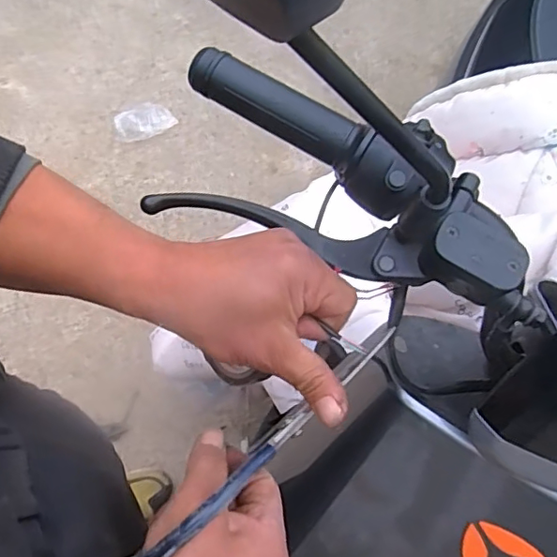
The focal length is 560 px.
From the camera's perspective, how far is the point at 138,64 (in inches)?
62.56

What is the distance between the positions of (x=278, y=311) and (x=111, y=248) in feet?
0.326

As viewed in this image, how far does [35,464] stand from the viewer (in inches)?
12.71

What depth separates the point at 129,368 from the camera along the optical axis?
131.0cm

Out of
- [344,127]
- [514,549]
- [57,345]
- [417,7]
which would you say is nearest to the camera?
[344,127]

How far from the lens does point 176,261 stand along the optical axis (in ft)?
1.032

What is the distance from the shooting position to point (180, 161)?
5.014 ft

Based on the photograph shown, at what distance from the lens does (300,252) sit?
0.322 meters

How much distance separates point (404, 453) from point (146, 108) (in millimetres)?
1120

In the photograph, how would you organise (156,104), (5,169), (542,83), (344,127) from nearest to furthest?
1. (5,169)
2. (344,127)
3. (542,83)
4. (156,104)

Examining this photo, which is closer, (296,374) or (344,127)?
(296,374)

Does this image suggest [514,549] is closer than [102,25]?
Yes

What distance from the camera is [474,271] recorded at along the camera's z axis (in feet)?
1.054

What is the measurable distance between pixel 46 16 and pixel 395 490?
163.3 centimetres

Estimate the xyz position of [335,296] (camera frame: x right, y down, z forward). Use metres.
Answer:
(0.033, 0.010, 0.330)

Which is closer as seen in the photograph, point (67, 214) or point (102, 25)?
point (67, 214)

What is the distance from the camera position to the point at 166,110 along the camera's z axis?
1525 millimetres

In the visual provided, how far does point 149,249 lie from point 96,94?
1393 millimetres

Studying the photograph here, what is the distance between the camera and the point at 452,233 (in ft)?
1.069

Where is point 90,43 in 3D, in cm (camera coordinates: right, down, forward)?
(-56.1, -70.1, 158.1)

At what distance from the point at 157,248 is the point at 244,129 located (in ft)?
4.200

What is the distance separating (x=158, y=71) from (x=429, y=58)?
2.791ft

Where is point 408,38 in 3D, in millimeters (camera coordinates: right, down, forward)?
(417, -771, 1761)
